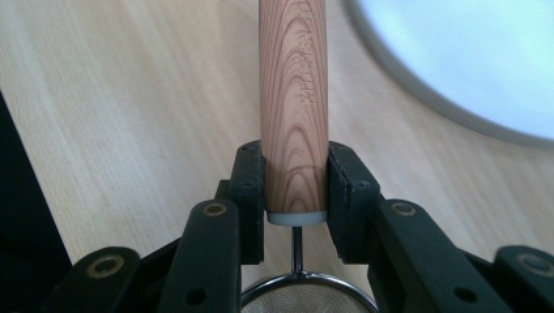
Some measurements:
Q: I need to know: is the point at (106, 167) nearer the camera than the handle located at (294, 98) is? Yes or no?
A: No
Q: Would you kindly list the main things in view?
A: Gripper jaws, wood-look handled mesh strainer, pale round object, light wooden surface
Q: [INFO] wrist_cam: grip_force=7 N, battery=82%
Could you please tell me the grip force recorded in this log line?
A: The recorded grip force is 7 N.
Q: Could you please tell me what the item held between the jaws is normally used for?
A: Straining or sifting food
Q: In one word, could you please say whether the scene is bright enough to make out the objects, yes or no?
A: Yes
